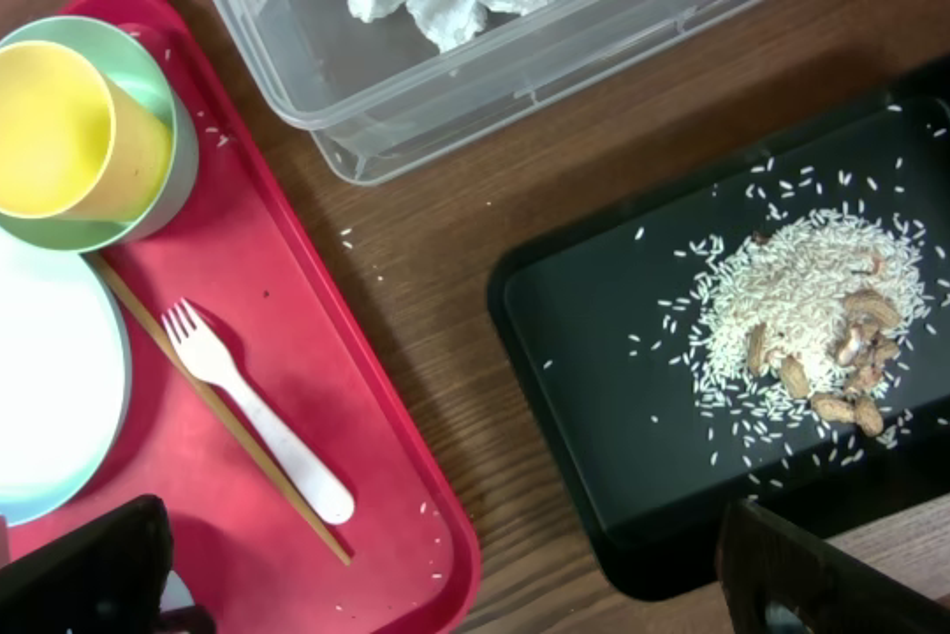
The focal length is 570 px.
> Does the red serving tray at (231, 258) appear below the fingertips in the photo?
No.
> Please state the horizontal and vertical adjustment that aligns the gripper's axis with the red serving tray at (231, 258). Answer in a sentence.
To center the red serving tray at (231, 258) on the tool axis, the gripper moves 123 millimeters to the left and 34 millimeters down.
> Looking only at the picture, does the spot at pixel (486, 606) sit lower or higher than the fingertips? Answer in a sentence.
The spot at pixel (486, 606) is lower in the picture.
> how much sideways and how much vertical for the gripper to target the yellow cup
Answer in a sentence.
Relative to where the gripper currently aims, the yellow cup lies 183 millimeters to the left and 34 millimeters up.
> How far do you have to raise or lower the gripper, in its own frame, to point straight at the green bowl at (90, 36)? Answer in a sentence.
Measured in the wrist cam image, the green bowl's vertical distance from the end effector's aim line is 81 millimeters up.
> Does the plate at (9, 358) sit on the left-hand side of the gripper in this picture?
yes
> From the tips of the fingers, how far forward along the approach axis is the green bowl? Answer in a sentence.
Projected onto the approach axis, the distance from the fingertips to the green bowl comes to 242 millimeters.
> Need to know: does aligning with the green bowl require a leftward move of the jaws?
yes
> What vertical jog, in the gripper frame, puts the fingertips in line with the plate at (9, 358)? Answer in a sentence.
The gripper's vertical error to the plate at (9, 358), expressed in its own frame, is 93 millimeters down.
